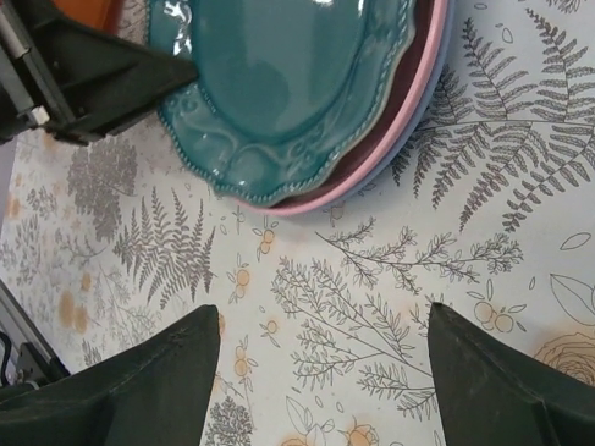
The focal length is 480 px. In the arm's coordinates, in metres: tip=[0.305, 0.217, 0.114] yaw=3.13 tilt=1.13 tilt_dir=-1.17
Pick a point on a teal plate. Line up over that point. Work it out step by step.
Teal plate: at (296, 40)
Spot straight below the gripper: (464, 313)
Gap right in the picture ≈ -0.074 m
Gap up in the picture ≈ 0.145 m
Picture right, in the arm's axes = (cos(yaw), sin(yaw)) = (cos(3.13), sin(3.13)) = (-1.000, 0.012)
Picture up, in the arm's axes = (-sin(yaw), cos(yaw)) = (-0.012, -1.000)
Move = gap right × picture right + gap up × picture up = -0.074 × (-1.000, 0.012) + 0.145 × (-0.012, -1.000) = (0.072, -0.146) m
Target = tip + move = (0.305, 0.217) + (0.072, -0.146) = (0.377, 0.071) m
Length of the move = √(0.072² + (-0.146)²) = 0.163 m
Lined up already (within 0.02 m)? 0.163 ≥ 0.02, so no
